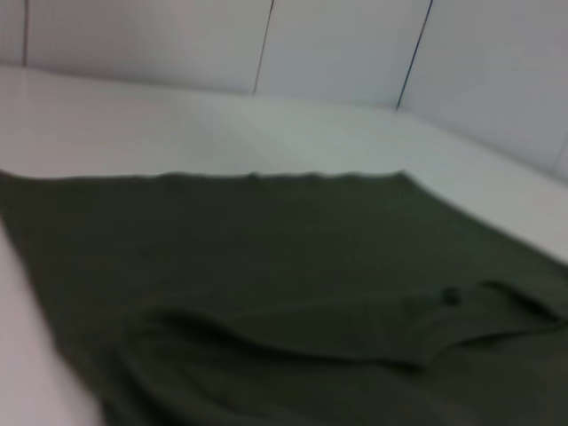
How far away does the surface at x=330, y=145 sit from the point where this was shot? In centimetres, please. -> Approximately 79.7 centimetres.
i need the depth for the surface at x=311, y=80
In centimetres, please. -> Approximately 101.1 centimetres.
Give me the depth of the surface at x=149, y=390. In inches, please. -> Approximately 11.1 inches.
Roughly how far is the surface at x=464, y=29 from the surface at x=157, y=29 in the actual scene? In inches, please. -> Approximately 22.5 inches.
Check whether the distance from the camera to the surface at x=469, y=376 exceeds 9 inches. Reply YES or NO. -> YES.
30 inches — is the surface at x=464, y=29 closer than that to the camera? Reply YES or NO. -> NO.
